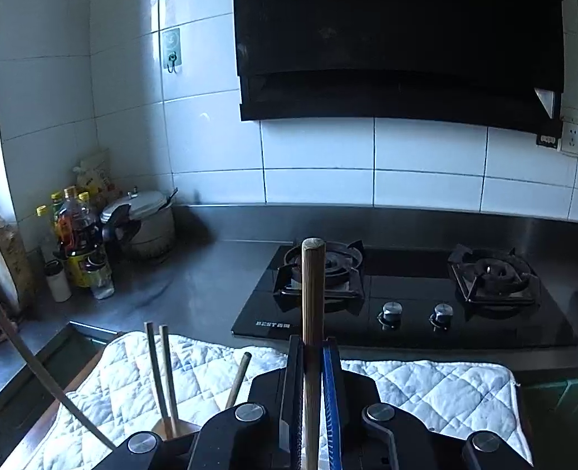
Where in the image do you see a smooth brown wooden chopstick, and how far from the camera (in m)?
(312, 294), 0.105 m

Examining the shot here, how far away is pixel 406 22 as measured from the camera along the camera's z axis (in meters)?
0.692

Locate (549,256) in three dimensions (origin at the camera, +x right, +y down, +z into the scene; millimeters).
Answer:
(809, 53, 842)

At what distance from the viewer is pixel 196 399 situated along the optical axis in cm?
47.9

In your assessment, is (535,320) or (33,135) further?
(33,135)

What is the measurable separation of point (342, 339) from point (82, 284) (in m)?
0.729

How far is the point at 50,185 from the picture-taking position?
36.09 inches

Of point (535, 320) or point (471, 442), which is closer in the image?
point (471, 442)

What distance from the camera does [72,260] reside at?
810 millimetres

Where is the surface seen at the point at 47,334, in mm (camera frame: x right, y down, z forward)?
(-609, 233, 673)

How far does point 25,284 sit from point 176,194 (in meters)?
0.595

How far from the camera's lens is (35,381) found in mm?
586

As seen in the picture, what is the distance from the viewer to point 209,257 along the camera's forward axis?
100.8 cm

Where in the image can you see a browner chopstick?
(310, 361)

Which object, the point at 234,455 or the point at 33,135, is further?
the point at 33,135

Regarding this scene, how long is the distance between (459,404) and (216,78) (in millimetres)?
1018

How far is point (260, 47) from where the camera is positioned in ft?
2.643

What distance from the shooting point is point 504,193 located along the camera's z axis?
0.872m

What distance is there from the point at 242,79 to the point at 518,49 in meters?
0.745
